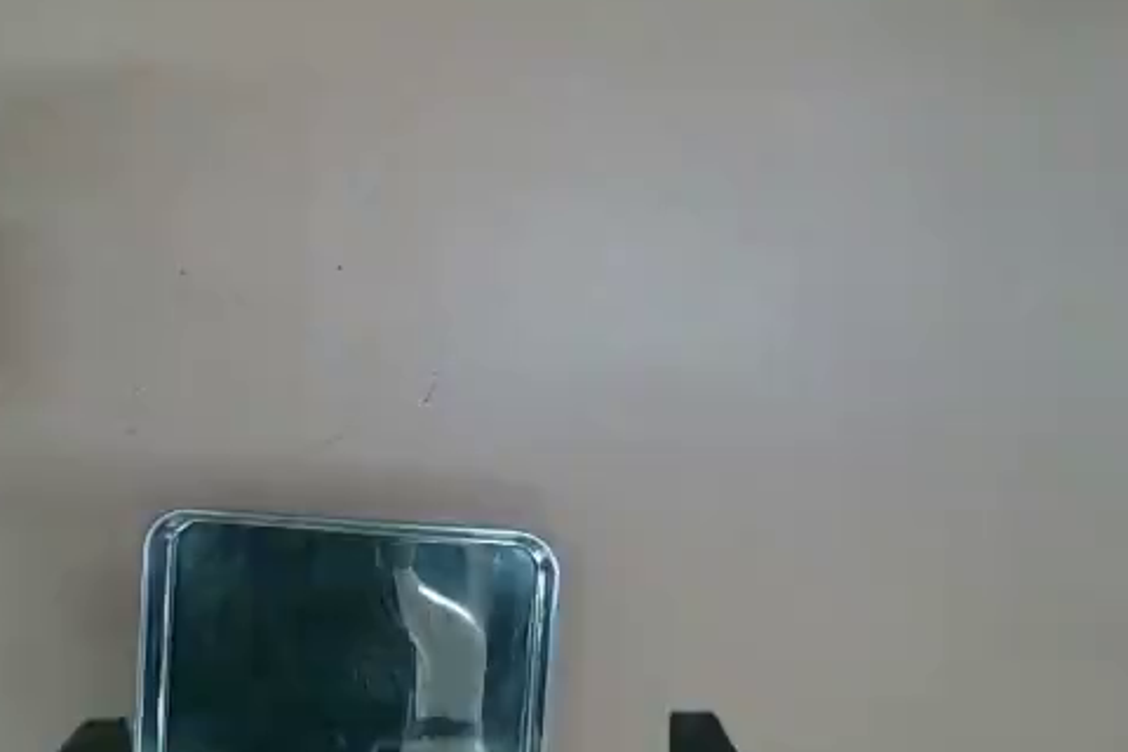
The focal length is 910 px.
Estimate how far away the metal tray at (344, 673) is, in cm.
58.9
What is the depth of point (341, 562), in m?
0.585
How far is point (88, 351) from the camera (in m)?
0.593
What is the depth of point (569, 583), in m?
0.589
